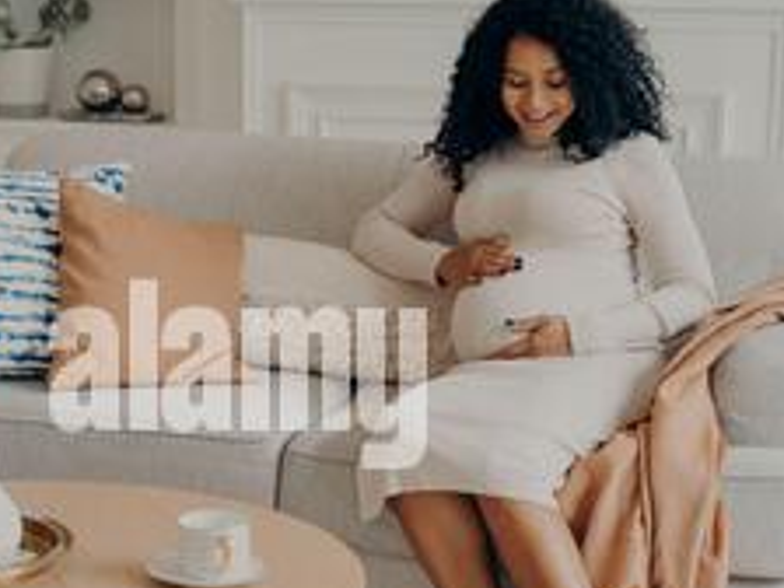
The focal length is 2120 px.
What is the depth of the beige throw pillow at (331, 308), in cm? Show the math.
Edge pixels: (242, 297), (445, 326)
True span ≈ 33.8 cm
Apparent span = √((445 − 242)² + (326 − 297)²) = 205 px
Depth = focal length × true span / apparent span = 2120 × 33.8 / 205 = 349.5 cm
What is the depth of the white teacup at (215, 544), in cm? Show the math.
Edge pixels: (178, 544), (252, 544)
True span ≈ 8.2 cm
Apparent span = 252 − 178 = 74 px
Depth = focal length × true span / apparent span = 2120 × 8.2 / 74 = 234.9 cm
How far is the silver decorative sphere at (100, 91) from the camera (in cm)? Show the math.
Edge pixels: (74, 90), (121, 90)
True span ≈ 12.1 cm
Apparent span = 121 − 74 = 47 px
Depth = focal length × true span / apparent span = 2120 × 12.1 / 47 = 545.8 cm
